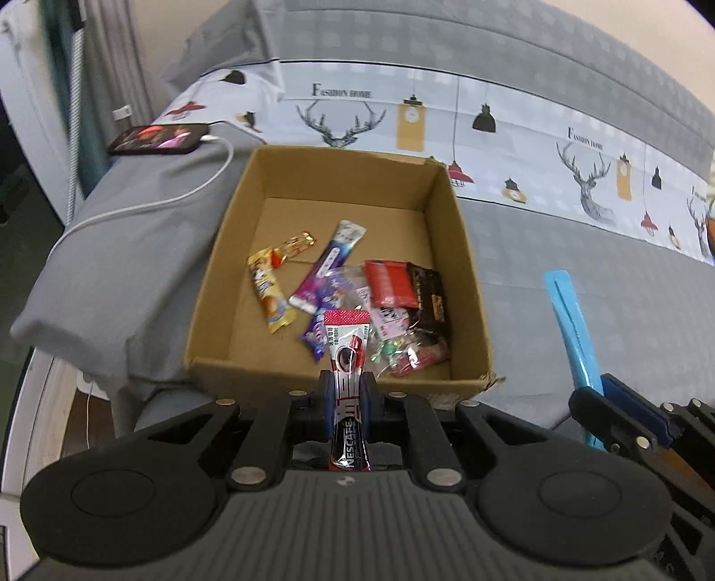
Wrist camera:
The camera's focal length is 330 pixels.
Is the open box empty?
No, there are several colourful packets inside it.

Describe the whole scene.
An open brown box holding a mix of colourful packets sits on grey fabric with a printed band of deer heads and lamps behind it. A black gripper in the foreground holds a slim red, white and black sachet. A phone with a white cable plugged in lies to the left, and a slim light blue item is on the right.

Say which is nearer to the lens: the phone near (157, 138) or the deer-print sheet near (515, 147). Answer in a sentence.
Between the phone near (157, 138) and the deer-print sheet near (515, 147), the one that comes first in depth is the phone.

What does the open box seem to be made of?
Brown cardboard

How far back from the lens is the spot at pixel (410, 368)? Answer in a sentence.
The camera sees the spot at pixel (410, 368) at a depth of 0.365 m.

